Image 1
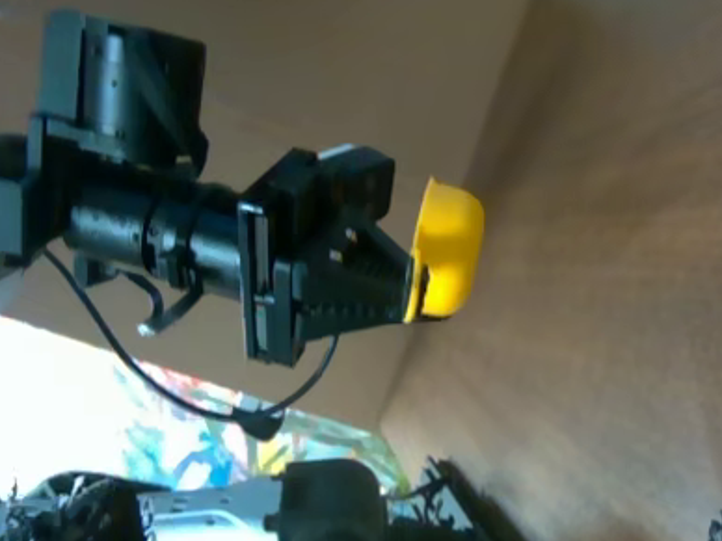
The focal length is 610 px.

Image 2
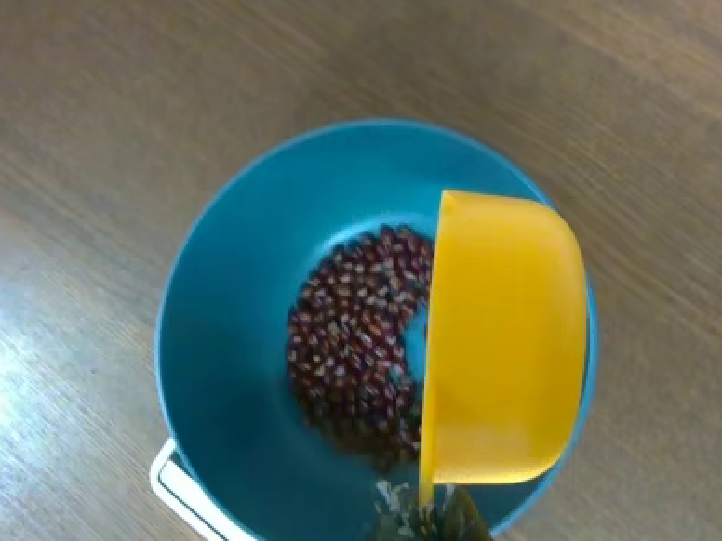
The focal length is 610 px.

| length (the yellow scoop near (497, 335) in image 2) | 4.9 centimeters |
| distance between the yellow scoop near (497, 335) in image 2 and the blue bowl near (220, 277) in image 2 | 19.5 centimeters |
